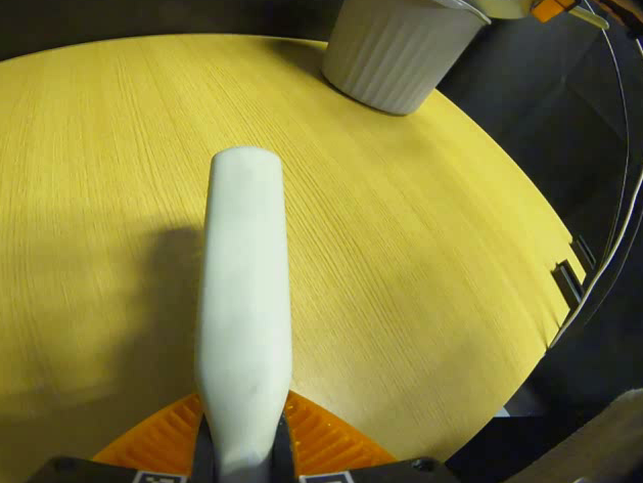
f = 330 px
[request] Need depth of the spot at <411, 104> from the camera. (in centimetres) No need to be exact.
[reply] about 40 cm
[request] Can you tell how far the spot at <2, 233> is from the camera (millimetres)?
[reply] about 133 mm
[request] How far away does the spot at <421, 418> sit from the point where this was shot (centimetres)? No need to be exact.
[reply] about 19 cm
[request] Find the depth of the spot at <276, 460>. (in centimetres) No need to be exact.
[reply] about 8 cm
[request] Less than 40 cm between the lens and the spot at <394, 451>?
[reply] yes
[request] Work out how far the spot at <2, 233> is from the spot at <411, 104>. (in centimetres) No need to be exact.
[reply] about 47 cm
